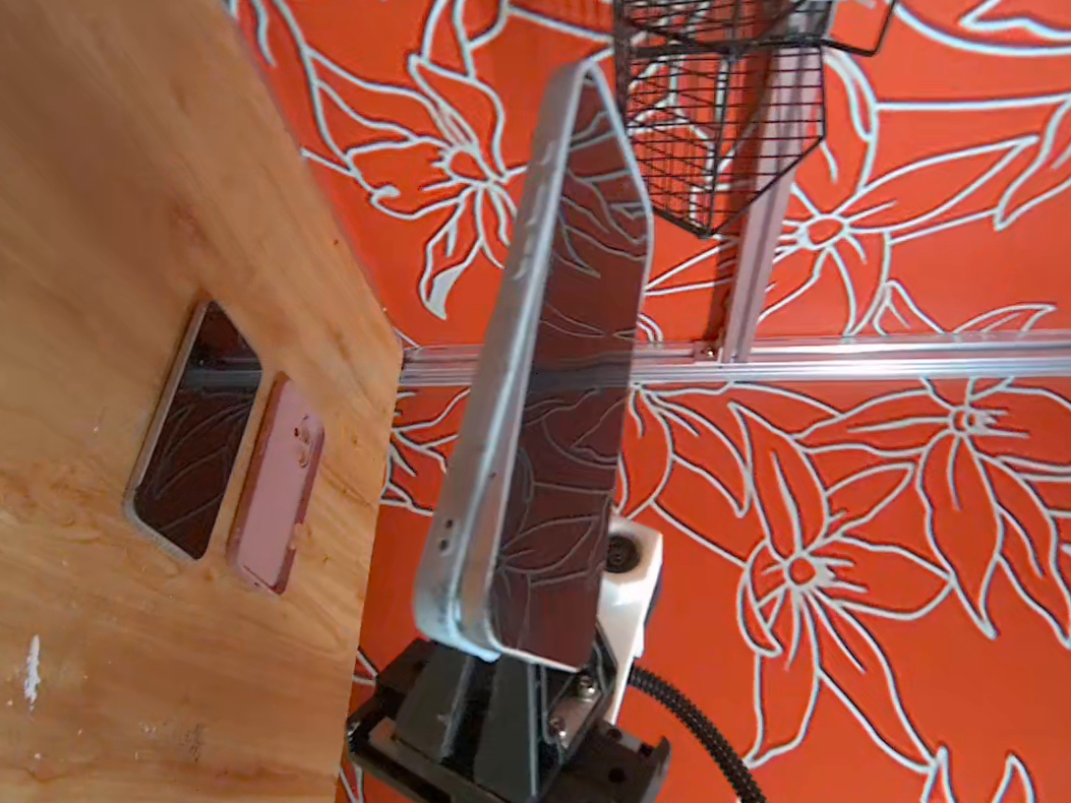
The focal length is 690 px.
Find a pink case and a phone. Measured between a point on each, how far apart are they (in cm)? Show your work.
Pink case: pixel (266, 528), depth ≈ 51.7 cm
Phone: pixel (511, 561), depth ≈ 16.0 cm
Gap in the image plane ≈ 18.4 cm
Depth gap = 51.7 - 16.0 = 35.7 cm
Total distance = sqrt(gap in the image plane^2 + depth gap^2) = sqrt(18.4^2 + 35.7^2) = 40.2 cm
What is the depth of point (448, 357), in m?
0.86
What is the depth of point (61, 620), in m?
0.34
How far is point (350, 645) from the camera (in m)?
0.68
